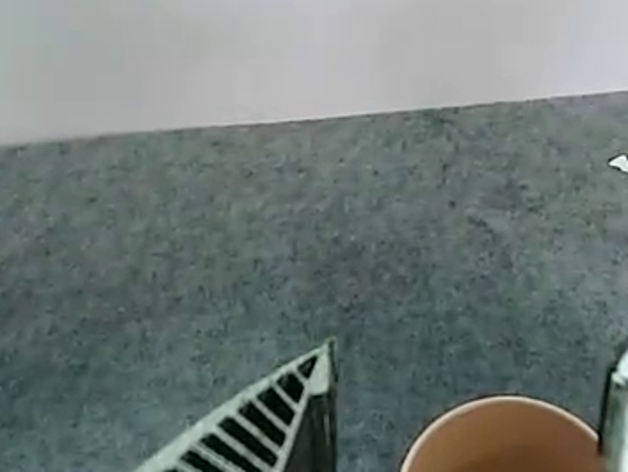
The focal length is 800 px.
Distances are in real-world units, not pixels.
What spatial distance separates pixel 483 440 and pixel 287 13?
0.731 feet

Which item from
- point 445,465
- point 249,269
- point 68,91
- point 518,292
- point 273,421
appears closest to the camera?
point 273,421

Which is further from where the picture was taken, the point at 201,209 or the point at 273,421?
the point at 201,209

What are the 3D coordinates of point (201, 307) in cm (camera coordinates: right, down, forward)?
(-5.5, 3.5, 40.3)

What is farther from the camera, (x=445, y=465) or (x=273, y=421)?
(x=445, y=465)

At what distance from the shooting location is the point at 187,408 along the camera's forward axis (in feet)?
1.236

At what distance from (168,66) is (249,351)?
0.510 ft

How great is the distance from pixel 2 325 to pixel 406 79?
0.242 metres

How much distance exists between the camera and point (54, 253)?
1.435 feet

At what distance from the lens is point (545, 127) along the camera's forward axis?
1.378ft

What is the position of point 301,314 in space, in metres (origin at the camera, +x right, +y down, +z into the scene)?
(-0.006, 0.038, 0.390)

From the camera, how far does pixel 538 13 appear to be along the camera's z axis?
0.384 metres

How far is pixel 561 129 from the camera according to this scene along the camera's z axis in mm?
417

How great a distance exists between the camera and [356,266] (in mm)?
398

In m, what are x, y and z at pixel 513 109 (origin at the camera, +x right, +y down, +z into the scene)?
(0.108, -0.069, 0.431)

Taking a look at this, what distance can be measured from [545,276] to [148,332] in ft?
0.638

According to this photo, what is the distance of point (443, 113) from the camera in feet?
1.436

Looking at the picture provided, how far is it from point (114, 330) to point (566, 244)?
22.5 centimetres

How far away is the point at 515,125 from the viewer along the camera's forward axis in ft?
1.392

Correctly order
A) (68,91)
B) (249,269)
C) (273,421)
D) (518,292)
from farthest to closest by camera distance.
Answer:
(68,91) > (249,269) > (518,292) > (273,421)

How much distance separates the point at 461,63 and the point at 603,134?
83 mm

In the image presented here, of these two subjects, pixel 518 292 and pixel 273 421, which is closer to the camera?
pixel 273 421

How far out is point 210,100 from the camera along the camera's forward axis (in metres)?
0.447
